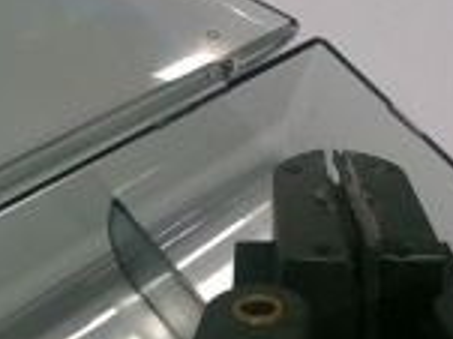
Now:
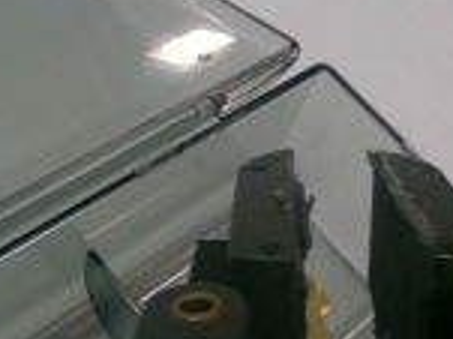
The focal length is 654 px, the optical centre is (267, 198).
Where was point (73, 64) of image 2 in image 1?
[93, 49]
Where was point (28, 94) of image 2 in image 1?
[53, 75]
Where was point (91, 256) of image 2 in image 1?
[115, 205]
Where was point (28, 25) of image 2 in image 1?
[52, 15]
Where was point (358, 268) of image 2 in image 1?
hidden
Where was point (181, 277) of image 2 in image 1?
[193, 235]
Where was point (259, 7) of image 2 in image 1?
[262, 1]
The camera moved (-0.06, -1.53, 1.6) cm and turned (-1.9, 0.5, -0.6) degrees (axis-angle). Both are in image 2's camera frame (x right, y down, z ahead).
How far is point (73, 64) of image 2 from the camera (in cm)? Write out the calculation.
Match in image 1: (93, 49)
Lens distortion: small
Corrected for the turn = (93, 49) rotated by (1.9, -0.5, 0.6) degrees = (87, 24)
Parallax in y = 24 − 64 = -40 px
Pixels from centre = 24 − 198 = -174 px
Depth = (focal length × move down − pixels from centre × move ahead) / parallax = (654 × (-1.53) − (-174) × 1.6) / (-40) = (-1000.62 − (-278.4)) / (-40) = -722.22 / (-40) = 18.1 cm
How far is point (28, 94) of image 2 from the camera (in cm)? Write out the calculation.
Match in image 1: (53, 75)
Lens distortion: small
Corrected for the turn = (53, 75) rotated by (1.9, -0.5, 0.6) degrees = (47, 50)
Parallax in y = 50 − 94 = -44 px
Pixels from centre = 50 − 198 = -148 px
Depth = (focal length × move down − pixels from centre × move ahead) / parallax = (654 × (-1.53) − (-148) × 1.6) / (-44) = (-1000.62 − (-236.8)) / (-44) = -763.82 / (-44) = 17.4 cm
